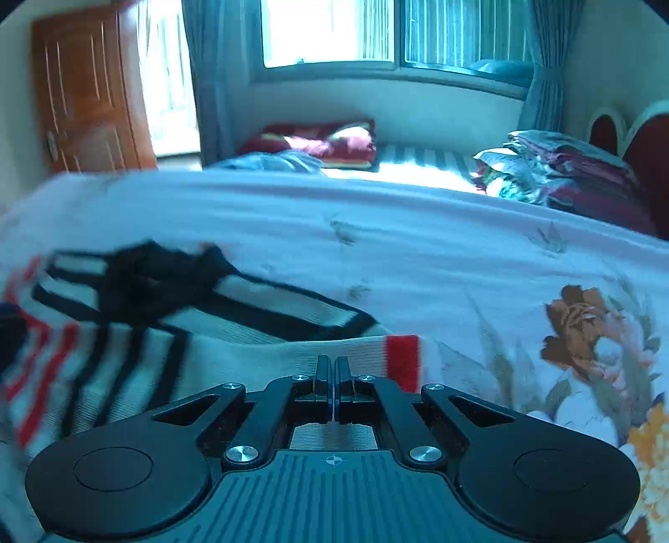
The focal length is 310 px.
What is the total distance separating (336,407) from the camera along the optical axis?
9.4cm

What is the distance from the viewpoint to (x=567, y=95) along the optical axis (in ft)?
3.439

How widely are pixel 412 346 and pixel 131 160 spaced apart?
8.844 feet

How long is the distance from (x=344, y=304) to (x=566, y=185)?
29.77 inches

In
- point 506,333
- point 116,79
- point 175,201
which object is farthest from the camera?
point 116,79

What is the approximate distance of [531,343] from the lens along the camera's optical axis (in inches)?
7.41

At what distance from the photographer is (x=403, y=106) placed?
4.733 feet

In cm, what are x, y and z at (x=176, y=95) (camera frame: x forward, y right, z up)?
(301.3, -199.4, 243.5)

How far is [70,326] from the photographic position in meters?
0.193

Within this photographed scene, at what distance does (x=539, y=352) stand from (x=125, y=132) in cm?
274.3

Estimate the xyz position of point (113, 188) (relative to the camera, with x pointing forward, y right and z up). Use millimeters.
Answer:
(476, -433, 195)

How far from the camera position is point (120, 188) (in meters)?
0.472

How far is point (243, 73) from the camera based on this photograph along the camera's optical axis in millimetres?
1488

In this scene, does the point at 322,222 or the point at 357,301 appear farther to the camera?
the point at 322,222

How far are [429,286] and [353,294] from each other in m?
0.061

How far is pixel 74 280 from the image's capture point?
260 millimetres

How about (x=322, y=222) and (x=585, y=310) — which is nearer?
(x=585, y=310)

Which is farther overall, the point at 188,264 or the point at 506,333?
the point at 188,264

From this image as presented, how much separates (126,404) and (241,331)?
96 millimetres

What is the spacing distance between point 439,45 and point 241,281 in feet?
5.972

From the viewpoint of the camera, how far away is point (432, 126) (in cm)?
146.3

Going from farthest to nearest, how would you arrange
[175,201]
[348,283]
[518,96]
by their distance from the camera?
1. [518,96]
2. [175,201]
3. [348,283]

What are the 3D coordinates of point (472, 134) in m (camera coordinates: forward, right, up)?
(1.424, 0.746, 0.834)
